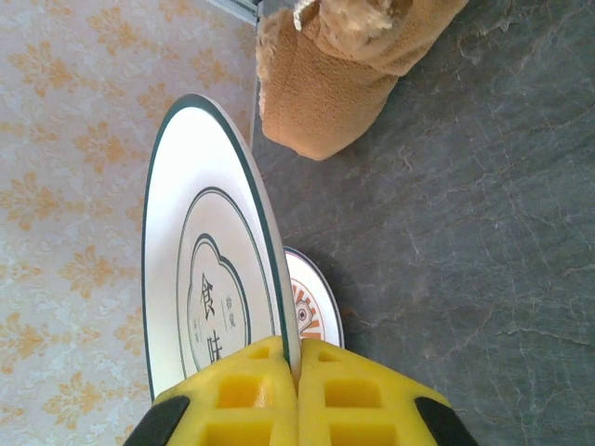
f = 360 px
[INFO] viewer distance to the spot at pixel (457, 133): 25.8 centimeters
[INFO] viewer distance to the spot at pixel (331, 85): 25.3 centimeters
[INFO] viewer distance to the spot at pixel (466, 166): 25.2 centimeters
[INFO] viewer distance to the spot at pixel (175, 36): 47.5 centimeters
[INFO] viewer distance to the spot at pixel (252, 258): 12.5 centimeters
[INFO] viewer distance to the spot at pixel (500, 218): 23.2 centimeters
